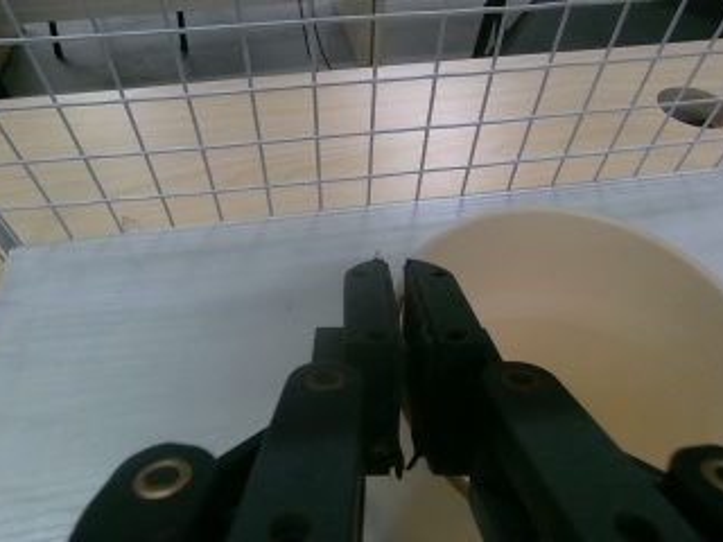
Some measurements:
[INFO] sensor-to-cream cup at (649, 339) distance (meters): 0.17
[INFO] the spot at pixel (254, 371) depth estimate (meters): 0.20
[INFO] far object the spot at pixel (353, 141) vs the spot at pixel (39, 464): spot at pixel (353, 141)
